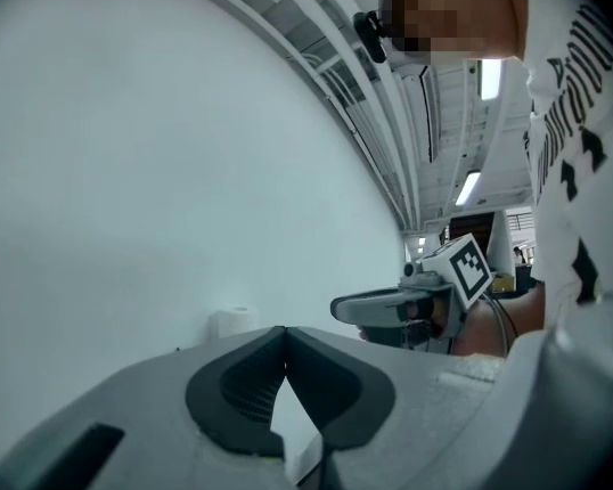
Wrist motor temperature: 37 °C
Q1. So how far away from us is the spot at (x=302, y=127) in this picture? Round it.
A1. 80 cm

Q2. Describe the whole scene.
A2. A dark gripper with its fingertips together is in the foreground over a grey surface, with a plain pale wall on the left and a white roll near it. On the right, a person in a white top with black markings holds a handheld device with a black-and-white marker cube on it. Behind them is an indoor space with a white ceiling, exposed pipes and bright strip lights.

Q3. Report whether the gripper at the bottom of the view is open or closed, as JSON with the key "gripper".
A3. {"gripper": "closed"}

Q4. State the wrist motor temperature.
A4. 37 °C

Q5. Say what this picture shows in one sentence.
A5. A wide-angle view past a dark gripper shows a person holding a handheld device with a marker cube, in a room with pale walls and ceiling lights.

